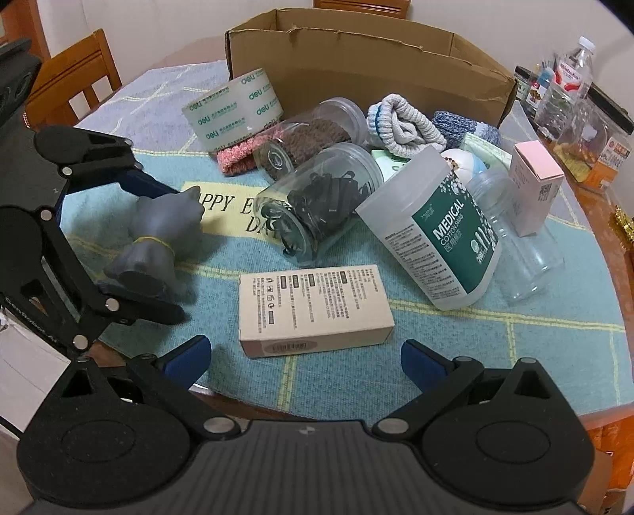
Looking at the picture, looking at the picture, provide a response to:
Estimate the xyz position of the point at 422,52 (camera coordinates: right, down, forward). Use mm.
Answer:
(92, -174, 173)

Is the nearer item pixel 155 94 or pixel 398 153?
pixel 398 153

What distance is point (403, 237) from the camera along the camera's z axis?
0.139m

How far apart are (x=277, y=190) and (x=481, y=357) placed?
15.0cm

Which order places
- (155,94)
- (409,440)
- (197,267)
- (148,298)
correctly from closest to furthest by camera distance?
(409,440), (148,298), (197,267), (155,94)

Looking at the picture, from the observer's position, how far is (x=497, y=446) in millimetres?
42

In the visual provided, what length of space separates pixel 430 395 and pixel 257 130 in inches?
7.94

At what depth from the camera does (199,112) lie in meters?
0.179

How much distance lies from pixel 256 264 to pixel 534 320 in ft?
0.622

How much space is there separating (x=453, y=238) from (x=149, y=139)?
0.949ft

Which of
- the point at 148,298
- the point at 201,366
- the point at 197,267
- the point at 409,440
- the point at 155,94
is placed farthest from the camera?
the point at 155,94

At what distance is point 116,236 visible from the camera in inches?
7.31

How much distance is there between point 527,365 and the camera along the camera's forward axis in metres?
0.071

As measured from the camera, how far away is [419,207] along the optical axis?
0.129 metres

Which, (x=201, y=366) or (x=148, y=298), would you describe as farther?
(x=148, y=298)

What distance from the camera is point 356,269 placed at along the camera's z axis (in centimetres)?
15.1

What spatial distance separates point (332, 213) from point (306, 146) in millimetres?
61

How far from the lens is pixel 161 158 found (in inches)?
9.16

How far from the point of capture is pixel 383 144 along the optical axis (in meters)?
0.208

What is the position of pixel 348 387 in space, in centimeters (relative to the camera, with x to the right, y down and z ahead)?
(2.1, 5.8, 13.9)

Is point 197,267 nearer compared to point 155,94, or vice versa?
point 197,267

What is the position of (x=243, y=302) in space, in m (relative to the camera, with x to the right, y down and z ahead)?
(-0.030, 0.015, 0.138)

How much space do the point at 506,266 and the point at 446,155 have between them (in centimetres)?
9.3
